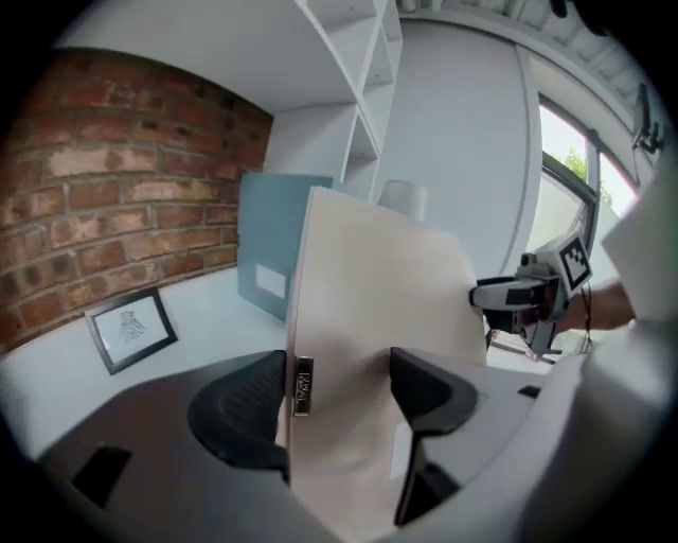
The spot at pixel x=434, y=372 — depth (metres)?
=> Around 0.054 m.
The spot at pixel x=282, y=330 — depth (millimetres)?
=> Around 347 mm.
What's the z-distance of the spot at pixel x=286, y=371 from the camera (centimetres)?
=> Around 8.1 cm.
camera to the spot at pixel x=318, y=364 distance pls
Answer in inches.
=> Around 3.2 in.
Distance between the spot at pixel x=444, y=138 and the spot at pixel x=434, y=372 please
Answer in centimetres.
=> Around 101.4 cm.
